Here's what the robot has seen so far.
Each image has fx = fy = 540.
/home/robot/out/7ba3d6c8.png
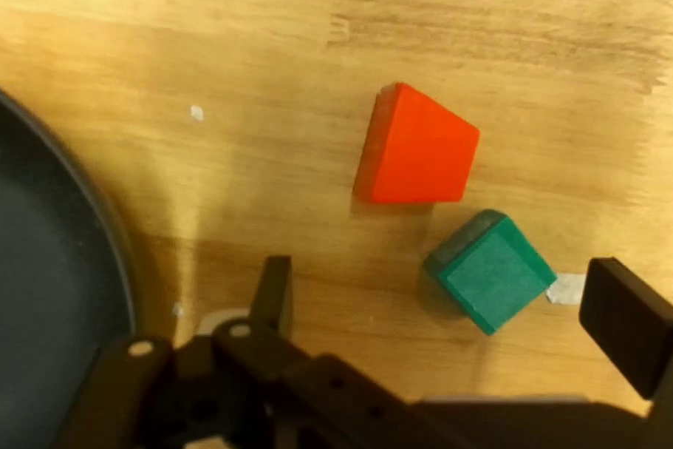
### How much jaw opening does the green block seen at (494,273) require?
Approximately 3.5 cm

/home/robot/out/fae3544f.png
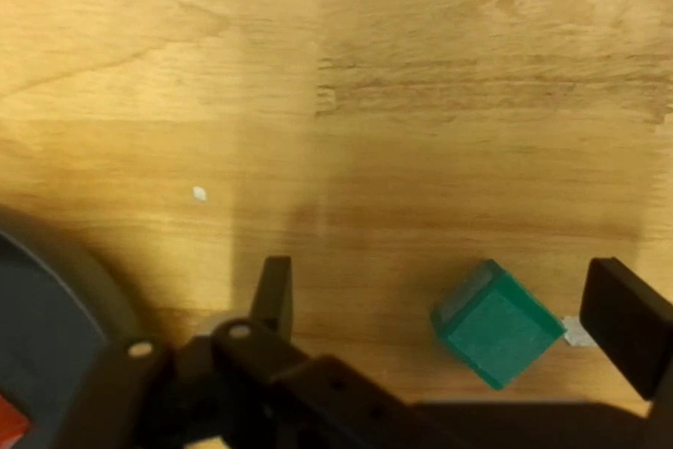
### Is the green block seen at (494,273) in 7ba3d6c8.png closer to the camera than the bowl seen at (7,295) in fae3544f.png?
Yep

